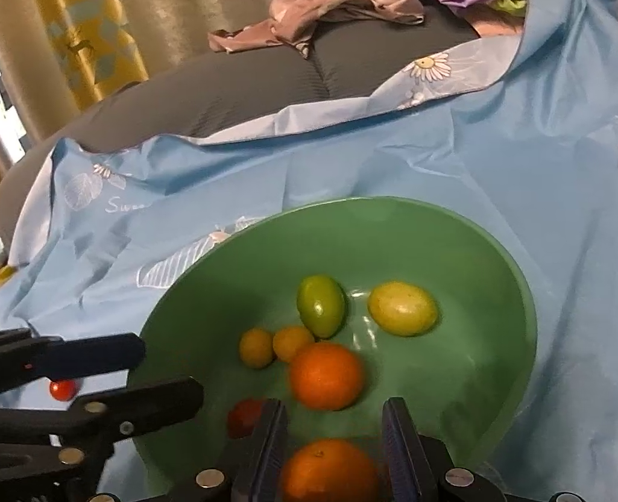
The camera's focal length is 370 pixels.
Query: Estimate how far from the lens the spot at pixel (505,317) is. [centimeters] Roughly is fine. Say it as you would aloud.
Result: Sixteen centimetres.
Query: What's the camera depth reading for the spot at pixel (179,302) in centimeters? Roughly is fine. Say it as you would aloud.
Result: Twenty-two centimetres.
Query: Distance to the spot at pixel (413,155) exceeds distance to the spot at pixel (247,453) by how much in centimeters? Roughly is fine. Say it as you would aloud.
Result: Thirty-three centimetres.
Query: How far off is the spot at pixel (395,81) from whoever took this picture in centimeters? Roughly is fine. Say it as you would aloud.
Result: Forty-nine centimetres.
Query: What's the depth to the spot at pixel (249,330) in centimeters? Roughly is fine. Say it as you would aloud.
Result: Twenty-five centimetres.
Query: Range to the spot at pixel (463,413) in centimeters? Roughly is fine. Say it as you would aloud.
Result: Seventeen centimetres.
